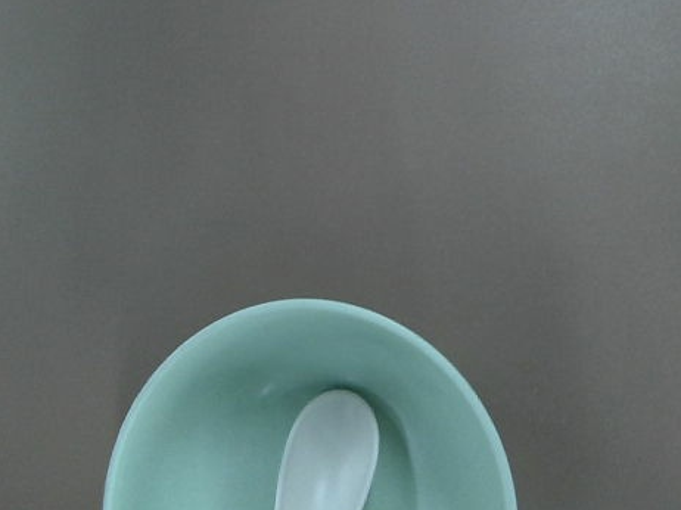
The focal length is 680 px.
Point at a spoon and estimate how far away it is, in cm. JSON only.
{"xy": [329, 460], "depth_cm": 26.4}
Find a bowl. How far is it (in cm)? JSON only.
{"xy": [204, 431], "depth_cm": 25.8}
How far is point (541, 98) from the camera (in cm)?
29.1
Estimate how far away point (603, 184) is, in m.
0.28
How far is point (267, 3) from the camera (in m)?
0.33
